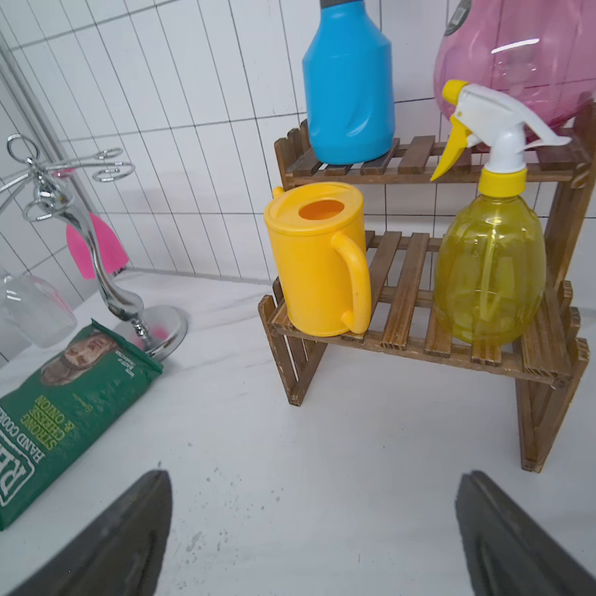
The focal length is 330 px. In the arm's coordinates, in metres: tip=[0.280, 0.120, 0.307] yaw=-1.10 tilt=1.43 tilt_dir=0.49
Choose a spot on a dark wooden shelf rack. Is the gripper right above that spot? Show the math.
Dark wooden shelf rack: pixel (408, 289)
Going straight down, the gripper lands: below the picture
Offset right in the picture ≈ 0.089 m
Offset up in the picture ≈ 0.276 m
Picture right, in the arm's axes = (cos(yaw), sin(yaw)) = (cos(-1.10), sin(-1.10)) = (0.454, -0.891)
Picture up, in the arm's axes = (-sin(yaw), cos(yaw)) = (0.891, 0.454)
Move = offset right × picture right + offset up × picture up = 0.089 × (0.454, -0.891) + 0.276 × (0.891, 0.454) = (0.286, 0.046) m
New position = tip + move = (0.280, 0.120) + (0.286, 0.046) = (0.566, 0.166) m
Length of the move = √(0.286² + 0.046²) = 0.290 m
Lined up (within 0.02 m)? 0.290 ≥ 0.02, so no
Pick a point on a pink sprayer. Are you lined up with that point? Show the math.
Pink sprayer: pixel (533, 51)
Going straight down, the gripper lands: below the picture
Offset right in the picture ≈ 0.193 m
Offset up in the picture ≈ 0.288 m
Picture right, in the arm's axes = (cos(yaw), sin(yaw)) = (cos(-1.10), sin(-1.10)) = (0.454, -0.891)
Picture up, in the arm's axes = (-sin(yaw), cos(yaw)) = (0.891, 0.454)
Move = offset right × picture right + offset up × picture up = 0.193 × (0.454, -0.891) + 0.288 × (0.891, 0.454) = (0.344, -0.041) m
New position = tip + move = (0.280, 0.120) + (0.344, -0.041) = (0.624, 0.079) m
Length of the move = √(0.344² + (-0.041)²) = 0.346 m
Lined up (within 0.02 m)? 0.346 ≥ 0.02, so no
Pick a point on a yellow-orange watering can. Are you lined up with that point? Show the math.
Yellow-orange watering can: pixel (316, 258)
Going straight down, the gripper lands: below the picture
Offset right in the picture ≈ -0.007 m
Offset up in the picture ≈ 0.213 m
Picture right, in the arm's axes = (cos(yaw), sin(yaw)) = (cos(-1.10), sin(-1.10)) = (0.454, -0.891)
Picture up, in the arm's axes = (-sin(yaw), cos(yaw)) = (0.891, 0.454)
Move = offset right × picture right + offset up × picture up = -0.007 × (0.454, -0.891) + 0.213 × (0.891, 0.454) = (0.187, 0.103) m
New position = tip + move = (0.280, 0.120) + (0.187, 0.103) = (0.467, 0.223) m
Length of the move = √(0.187² + 0.103²) = 0.213 m
Lined up (within 0.02 m)? 0.213 ≥ 0.02, so no
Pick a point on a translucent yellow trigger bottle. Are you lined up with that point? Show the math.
Translucent yellow trigger bottle: pixel (491, 269)
Going straight down, the gripper lands: below the picture
Offset right in the picture ≈ 0.134 m
Offset up in the picture ≈ 0.184 m
Picture right, in the arm's axes = (cos(yaw), sin(yaw)) = (cos(-1.10), sin(-1.10)) = (0.454, -0.891)
Picture up, in the arm's axes = (-sin(yaw), cos(yaw)) = (0.891, 0.454)
Move = offset right × picture right + offset up × picture up = 0.134 × (0.454, -0.891) + 0.184 × (0.891, 0.454) = (0.225, -0.036) m
New position = tip + move = (0.280, 0.120) + (0.225, -0.036) = (0.505, 0.084) m
Length of the move = √(0.225² + (-0.036)²) = 0.228 m
Lined up (within 0.02 m)? 0.228 ≥ 0.02, so no
